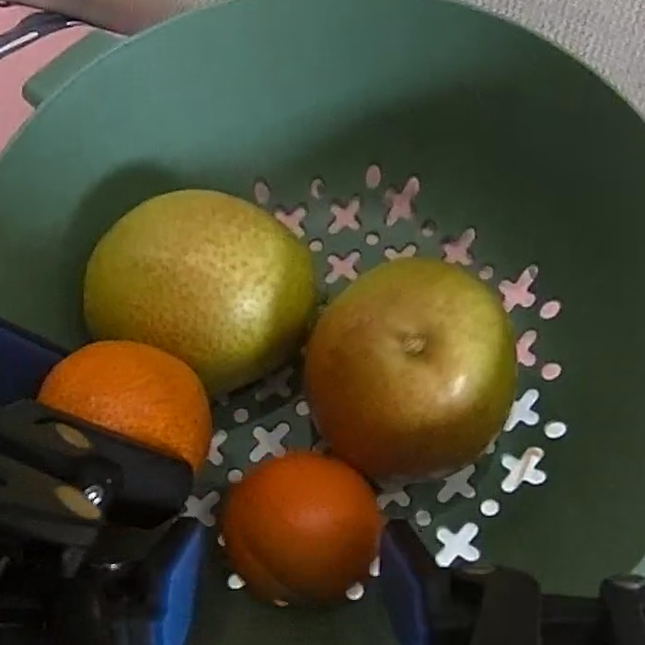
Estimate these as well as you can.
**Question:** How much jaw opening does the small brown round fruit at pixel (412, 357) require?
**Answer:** roughly 5.4 centimeters

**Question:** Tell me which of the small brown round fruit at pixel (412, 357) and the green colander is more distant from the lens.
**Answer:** the green colander

